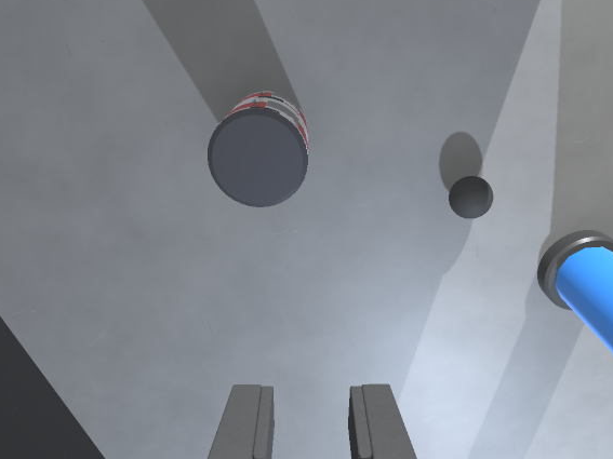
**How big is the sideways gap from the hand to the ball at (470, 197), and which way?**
right 14.9 cm

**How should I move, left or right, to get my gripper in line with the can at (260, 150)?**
left

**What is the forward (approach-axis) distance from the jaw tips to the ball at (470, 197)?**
33.9 cm

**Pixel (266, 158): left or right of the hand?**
left

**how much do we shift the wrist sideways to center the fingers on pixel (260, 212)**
left 5.1 cm

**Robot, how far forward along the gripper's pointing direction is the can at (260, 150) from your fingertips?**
26.8 cm

